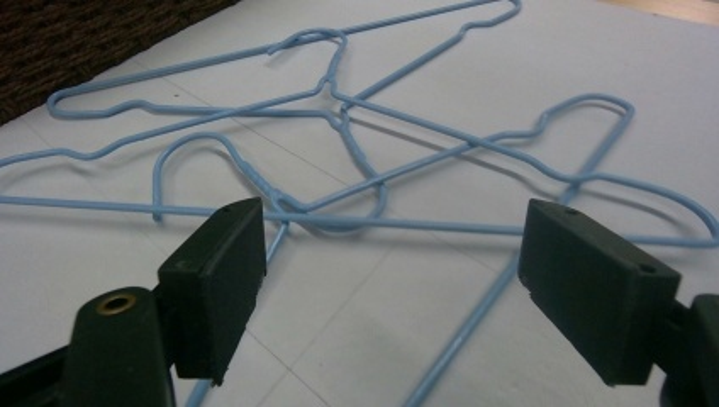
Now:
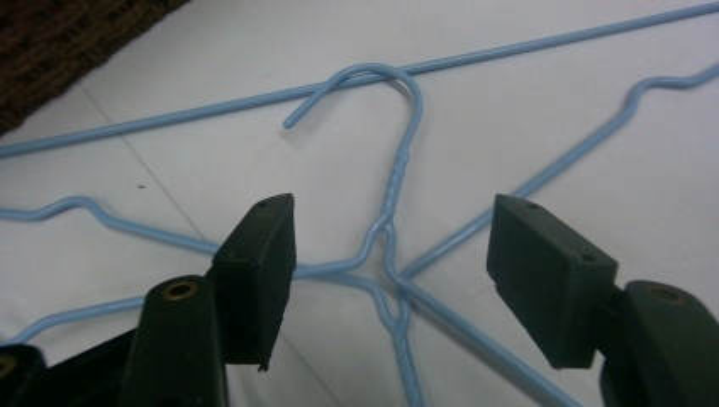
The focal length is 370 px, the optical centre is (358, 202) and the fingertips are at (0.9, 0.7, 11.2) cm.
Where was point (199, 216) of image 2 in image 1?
[214, 102]
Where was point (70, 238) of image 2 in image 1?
[128, 121]
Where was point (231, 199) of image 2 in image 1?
[233, 93]
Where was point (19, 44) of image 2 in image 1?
[103, 26]
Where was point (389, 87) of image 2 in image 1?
[328, 41]
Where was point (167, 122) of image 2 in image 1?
[191, 67]
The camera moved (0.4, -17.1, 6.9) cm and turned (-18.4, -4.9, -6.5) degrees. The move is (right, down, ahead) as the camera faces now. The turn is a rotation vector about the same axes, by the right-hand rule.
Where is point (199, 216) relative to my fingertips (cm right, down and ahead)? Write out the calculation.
In image 1: (214, 102)
Lens distortion: small
With the camera's turn undone = (214, 102) rotated by (18.4, 4.9, 6.5) degrees = (250, -54)
Parallax in y = -54 - 216 = -270 px
Pixels from centre = -54 - 202 = -256 px
Depth = (focal length × move down - pixels from centre × move ahead) / parallax = (370 × (-17.1) - (-256) × 6.9) / (-270) = (-6327 - (-1766.4)) / (-270) = -4560.6 / (-270) = 16.9 cm
Right of the camera = (x - centre x) × depth / focal length = (199 - 358) × 16.9 / 370 = -7.3 cm
Down from the camera = (y - centre y) × depth / focal length = (216 - 202) × 16.9 / 370 = 0.6 cm
Offset = (right, down, depth) - fingertips = (-7.3, 0.6, 16.9) - (0.9, 0.7, 11.2) = (-8.2, -0.1, 5.7) cm
Between the fingers? no
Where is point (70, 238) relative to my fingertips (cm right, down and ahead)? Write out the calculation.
In image 1: (128, 121)
Lens distortion: small
With the camera's turn undone = (128, 121) rotated by (18.4, 4.9, 6.5) degrees = (159, -38)
Parallax in y = -38 - 238 = -276 px
Pixels from centre = -38 - 202 = -240 px
Depth = (focal length × move down - pixels from centre × move ahead) / parallax = (370 × (-17.1) - (-240) × 6.9) / (-276) = (-6327 - (-1656)) / (-276) = -4671 / (-276) = 16.9 cm
Right of the camera ≈ -13.3 cm
Down from the camera ≈ 1.6 cm
Offset = (right, down, depth) - fingertips = (-13.3, 1.6, 16.9) - (0.9, 0.7, 11.2) = (-14.2, 0.9, 5.7) cm
Between the fingers? no
